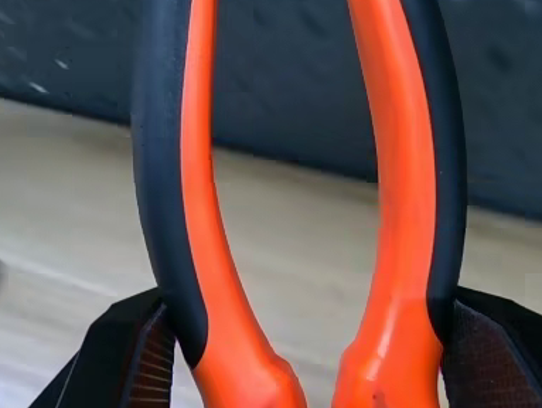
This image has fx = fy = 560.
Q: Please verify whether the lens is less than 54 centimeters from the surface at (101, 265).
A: Yes
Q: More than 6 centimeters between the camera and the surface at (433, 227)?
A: Yes
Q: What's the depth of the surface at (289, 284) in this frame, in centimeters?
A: 24.1 centimeters
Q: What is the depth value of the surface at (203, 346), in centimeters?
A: 8.3 centimeters
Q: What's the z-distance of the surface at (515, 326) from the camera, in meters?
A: 0.077 meters
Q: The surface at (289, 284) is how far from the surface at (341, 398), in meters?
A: 0.157 meters
